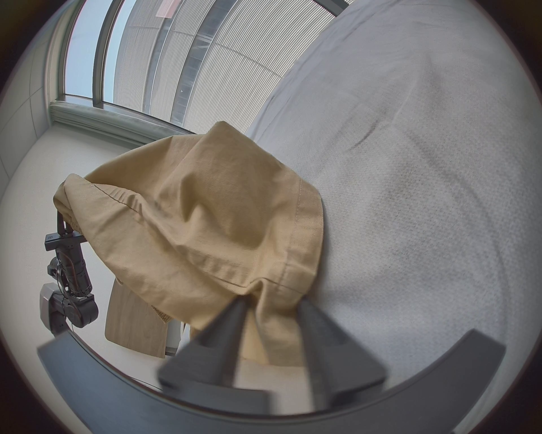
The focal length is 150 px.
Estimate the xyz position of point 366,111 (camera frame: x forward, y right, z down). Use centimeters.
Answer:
(9.1, 8.0, -8.8)

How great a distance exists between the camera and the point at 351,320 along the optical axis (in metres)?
0.063

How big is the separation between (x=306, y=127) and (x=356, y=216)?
0.152 meters

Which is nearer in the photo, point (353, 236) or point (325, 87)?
point (353, 236)

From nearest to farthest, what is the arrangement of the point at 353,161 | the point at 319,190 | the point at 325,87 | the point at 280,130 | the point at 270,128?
1. the point at 353,161
2. the point at 319,190
3. the point at 325,87
4. the point at 280,130
5. the point at 270,128

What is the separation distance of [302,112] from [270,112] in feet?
1.002

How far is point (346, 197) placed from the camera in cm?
9.4

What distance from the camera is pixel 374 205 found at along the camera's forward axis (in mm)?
74

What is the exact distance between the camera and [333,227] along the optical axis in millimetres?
95

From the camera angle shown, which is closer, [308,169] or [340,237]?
[340,237]

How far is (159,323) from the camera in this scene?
600mm

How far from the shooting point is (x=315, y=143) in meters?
0.146

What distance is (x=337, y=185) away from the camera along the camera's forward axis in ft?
0.341

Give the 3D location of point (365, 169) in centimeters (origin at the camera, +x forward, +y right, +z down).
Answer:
(8.4, 6.3, -3.2)

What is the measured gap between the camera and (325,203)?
0.351 feet

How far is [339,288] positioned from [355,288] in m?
0.010

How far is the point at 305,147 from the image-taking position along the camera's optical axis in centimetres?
16.2

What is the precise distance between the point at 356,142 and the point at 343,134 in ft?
0.074

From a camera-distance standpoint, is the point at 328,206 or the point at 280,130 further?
the point at 280,130

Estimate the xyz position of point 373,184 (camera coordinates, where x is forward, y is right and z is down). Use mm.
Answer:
(77, 63, -20)

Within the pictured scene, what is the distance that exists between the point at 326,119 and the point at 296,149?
5.5 centimetres

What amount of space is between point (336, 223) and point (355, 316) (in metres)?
0.059

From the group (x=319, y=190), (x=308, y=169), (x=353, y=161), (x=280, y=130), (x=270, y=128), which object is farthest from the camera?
(x=270, y=128)
